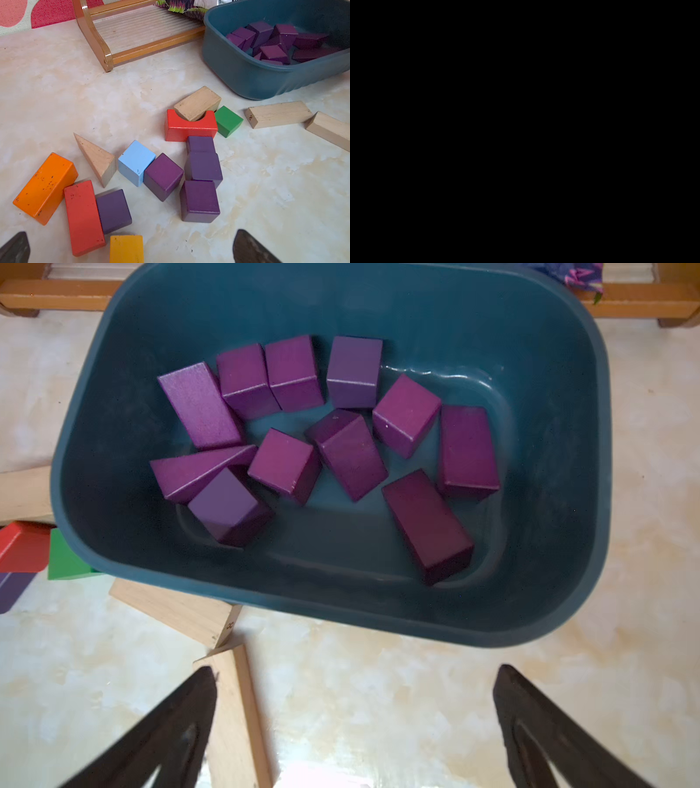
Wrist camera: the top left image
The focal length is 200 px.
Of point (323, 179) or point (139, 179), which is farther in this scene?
point (323, 179)

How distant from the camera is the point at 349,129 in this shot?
299 mm

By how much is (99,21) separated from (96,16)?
0.01 m

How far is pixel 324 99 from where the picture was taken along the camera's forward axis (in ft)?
1.15

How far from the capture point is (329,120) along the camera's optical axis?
0.30m

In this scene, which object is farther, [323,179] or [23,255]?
[323,179]

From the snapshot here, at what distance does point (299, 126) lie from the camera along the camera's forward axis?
0.31 meters

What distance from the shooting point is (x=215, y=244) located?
20.9cm

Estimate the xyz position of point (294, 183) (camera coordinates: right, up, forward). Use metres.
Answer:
(0.125, -0.053, 0.261)

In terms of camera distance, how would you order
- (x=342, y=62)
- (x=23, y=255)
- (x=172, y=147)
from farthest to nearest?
1. (x=342, y=62)
2. (x=172, y=147)
3. (x=23, y=255)

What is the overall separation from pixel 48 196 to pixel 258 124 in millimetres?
259

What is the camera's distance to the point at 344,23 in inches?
14.88

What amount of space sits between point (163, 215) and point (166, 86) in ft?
0.60

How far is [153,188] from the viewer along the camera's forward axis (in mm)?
217

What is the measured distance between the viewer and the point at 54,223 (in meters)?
0.19

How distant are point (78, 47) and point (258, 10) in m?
0.33

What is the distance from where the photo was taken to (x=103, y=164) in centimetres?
20.1

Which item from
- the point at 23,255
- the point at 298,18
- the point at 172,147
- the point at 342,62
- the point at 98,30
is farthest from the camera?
the point at 298,18

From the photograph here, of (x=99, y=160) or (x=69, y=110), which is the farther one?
(x=69, y=110)

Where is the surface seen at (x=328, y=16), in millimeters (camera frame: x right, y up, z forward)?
(241, 177, 390)

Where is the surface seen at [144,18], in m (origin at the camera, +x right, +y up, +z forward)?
(-0.069, 0.235, 0.437)

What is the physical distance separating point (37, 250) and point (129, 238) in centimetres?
9.0

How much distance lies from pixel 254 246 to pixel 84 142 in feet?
0.59
